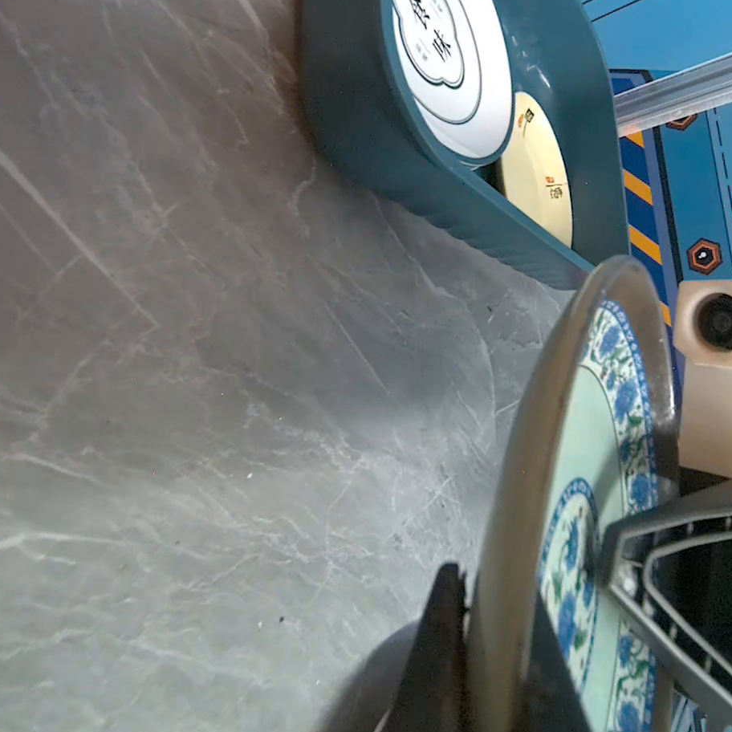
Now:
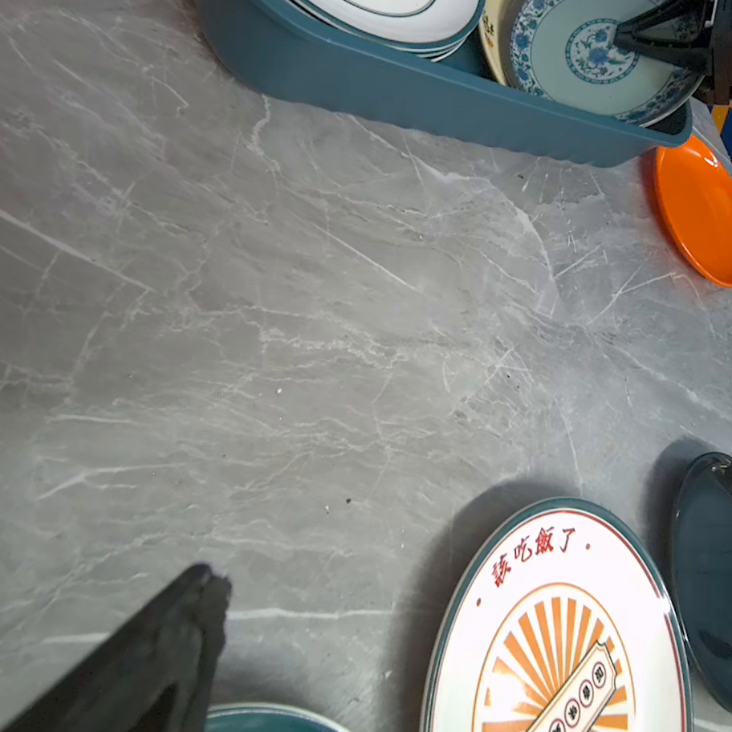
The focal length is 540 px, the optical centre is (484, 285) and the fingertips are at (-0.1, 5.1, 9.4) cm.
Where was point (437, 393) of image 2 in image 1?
[384, 511]
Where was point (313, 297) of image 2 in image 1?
[304, 378]
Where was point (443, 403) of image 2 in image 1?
[386, 523]
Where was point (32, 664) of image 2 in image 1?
out of view
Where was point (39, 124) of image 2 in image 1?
[104, 109]
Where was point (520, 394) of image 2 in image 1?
[448, 527]
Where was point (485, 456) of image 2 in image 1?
[409, 589]
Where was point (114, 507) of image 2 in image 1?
[43, 587]
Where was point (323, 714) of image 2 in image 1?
out of view
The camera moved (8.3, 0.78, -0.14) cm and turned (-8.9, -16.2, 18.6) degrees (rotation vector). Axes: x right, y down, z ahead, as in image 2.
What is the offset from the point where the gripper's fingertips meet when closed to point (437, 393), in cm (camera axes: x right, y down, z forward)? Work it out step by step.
In image 1: (384, 511)
Lens distortion: small
Corrected for the turn = (384, 511) rotated by (8.9, 16.2, -18.6) degrees = (597, 414)
Shift in x = 597 - 437 = 160 px
Pixels from centre = 597 - 484 = 113 px
Depth = (focal length * move right - pixels from centre * move ahead) / shift = (540 * 8.3 - 113 * (-0.14)) / 160 = (4482 - (-15.82)) / 160 = 4497.82 / 160 = 28.1 cm
Right of the camera: about -2.4 cm
Down from the camera: about 5.2 cm
From the fingertips = (right, down, depth) - fingertips = (-2.4, 5.2, 28.1) - (-0.1, 5.1, 9.4) = (-2.3, 0.1, 18.7) cm
If I closed now, would that point be between the fingertips? no
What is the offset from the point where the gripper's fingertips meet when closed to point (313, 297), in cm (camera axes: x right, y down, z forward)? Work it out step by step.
In image 1: (304, 378)
Lens distortion: small
Corrected for the turn = (304, 378) rotated by (8.9, 16.2, -18.6) degrees = (485, 317)
Shift in x = 485 - 313 = 172 px
Pixels from centre = 485 - 484 = 1 px
Depth = (focal length * move right - pixels from centre * move ahead) / shift = (540 * 8.3 - 1 * (-0.14)) / 172 = (4482 - (-0.14)) / 172 = 4482.14 / 172 = 26.1 cm
Right of the camera = (x - centre x) * depth / focal length = (313 - 484) * 26.1 / 540 = -8.3 cm
Down from the camera = (y - centre y) * depth / focal length = (297 - 285) * 26.1 / 540 = 0.6 cm
From the fingertips = (right, down, depth) - fingertips = (-8.3, 0.6, 26.1) - (-0.1, 5.1, 9.4) = (-8.2, -4.5, 16.7) cm
If I closed now, would that point be between the fingertips? no
